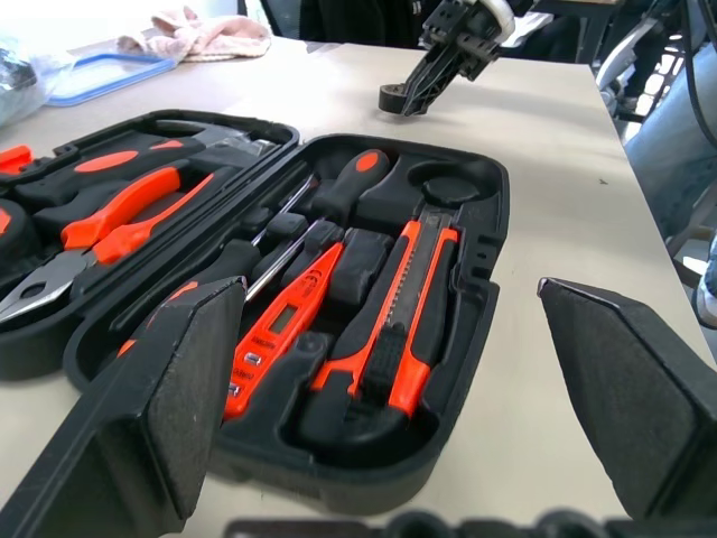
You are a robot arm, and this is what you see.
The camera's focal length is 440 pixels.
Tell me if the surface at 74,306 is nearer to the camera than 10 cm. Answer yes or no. No.
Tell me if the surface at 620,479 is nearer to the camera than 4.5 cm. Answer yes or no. No.
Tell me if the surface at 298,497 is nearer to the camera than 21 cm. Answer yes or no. Yes.
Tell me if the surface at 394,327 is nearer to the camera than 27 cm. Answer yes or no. Yes.
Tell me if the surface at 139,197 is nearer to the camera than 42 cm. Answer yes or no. Yes.
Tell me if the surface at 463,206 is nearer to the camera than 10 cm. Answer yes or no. No.
